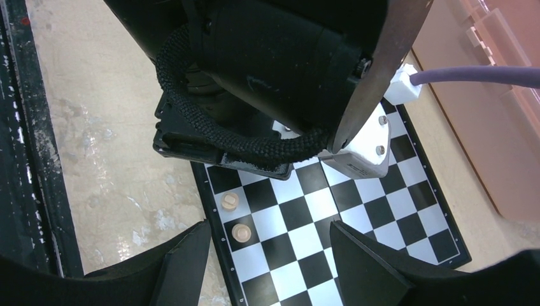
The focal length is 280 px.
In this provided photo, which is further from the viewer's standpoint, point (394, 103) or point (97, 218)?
point (97, 218)

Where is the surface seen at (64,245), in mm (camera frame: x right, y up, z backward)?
(-217, -92, -282)

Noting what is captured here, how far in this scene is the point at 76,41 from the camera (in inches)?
13.16

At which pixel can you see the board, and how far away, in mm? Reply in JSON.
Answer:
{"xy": [356, 217], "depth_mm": 321}

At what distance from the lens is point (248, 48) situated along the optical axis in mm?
77

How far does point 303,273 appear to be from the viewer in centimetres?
29.6

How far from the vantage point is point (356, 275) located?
0.100 meters

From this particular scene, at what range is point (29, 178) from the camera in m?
0.287

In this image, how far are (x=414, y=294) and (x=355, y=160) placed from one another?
9.9 centimetres

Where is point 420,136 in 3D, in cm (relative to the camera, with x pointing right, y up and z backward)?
(20.2, 2.7, -38.0)

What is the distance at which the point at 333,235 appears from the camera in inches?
5.36

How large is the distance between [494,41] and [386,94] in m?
0.213

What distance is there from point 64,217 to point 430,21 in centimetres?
49.3

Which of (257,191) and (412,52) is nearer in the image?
(257,191)

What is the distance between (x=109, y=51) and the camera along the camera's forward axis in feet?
1.108

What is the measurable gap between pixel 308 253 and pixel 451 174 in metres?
0.231

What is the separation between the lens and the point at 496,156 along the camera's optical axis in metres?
0.337

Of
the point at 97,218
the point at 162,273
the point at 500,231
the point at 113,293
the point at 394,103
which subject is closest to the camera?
the point at 113,293
